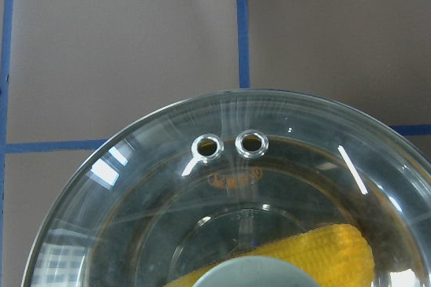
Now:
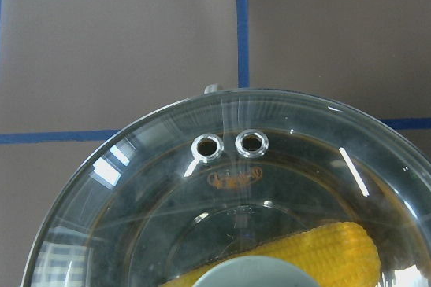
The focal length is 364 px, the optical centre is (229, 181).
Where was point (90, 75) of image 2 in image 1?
[97, 86]
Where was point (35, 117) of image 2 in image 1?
[45, 127]
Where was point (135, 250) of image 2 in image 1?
[141, 253]
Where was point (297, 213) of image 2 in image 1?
[296, 216]
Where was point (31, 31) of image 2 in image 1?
[40, 45]
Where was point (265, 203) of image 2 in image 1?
[264, 206]
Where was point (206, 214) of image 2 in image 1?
[209, 217]
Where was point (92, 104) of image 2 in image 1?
[99, 114]
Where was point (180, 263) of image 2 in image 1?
[182, 264]
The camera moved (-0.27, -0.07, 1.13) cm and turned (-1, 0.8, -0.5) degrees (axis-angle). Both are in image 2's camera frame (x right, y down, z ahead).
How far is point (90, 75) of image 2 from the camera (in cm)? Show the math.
Same point in image 1: (97, 86)
Lens distortion: small
Corrected for the turn = (97, 86) rotated by (1, -0.8, 0.5) degrees = (91, 77)
Shift in y = 77 - 75 = 2 px, too small to triangulate
Estimated depth: about 34.3 cm
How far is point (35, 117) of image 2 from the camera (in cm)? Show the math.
Same point in image 1: (45, 127)
Lens distortion: small
Corrected for the turn = (45, 127) rotated by (1, -0.8, 0.5) degrees = (39, 118)
Shift in x = 39 - 35 = 4 px, too small to triangulate
Estimated depth: about 34.2 cm
